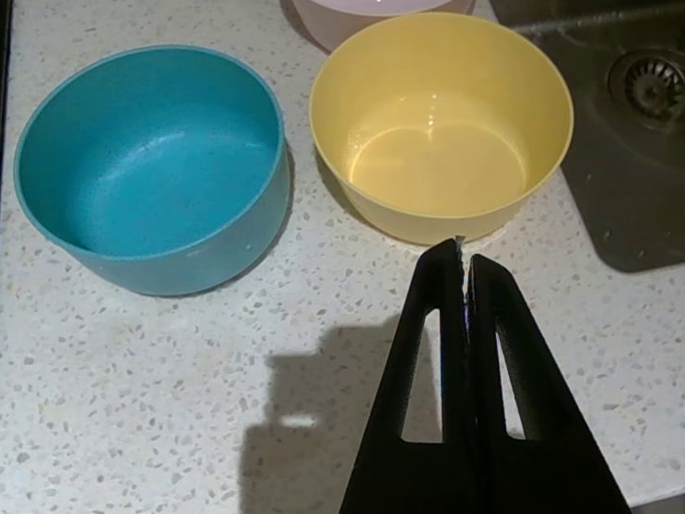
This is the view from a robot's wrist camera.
**Question:** What's the distance from my viewpoint to the point at (152, 81)? In centimeters, please.
**Answer:** approximately 31.3 cm

**Question:** Which is nearer in depth, the point at (164, 321) or the yellow bowl located at (441, 125)?
**Answer:** the point at (164, 321)

**Question:** Checking: how far is the yellow bowl located at (441, 125) from the point at (164, 321)? In centimeters, please.
**Answer:** approximately 18.0 cm

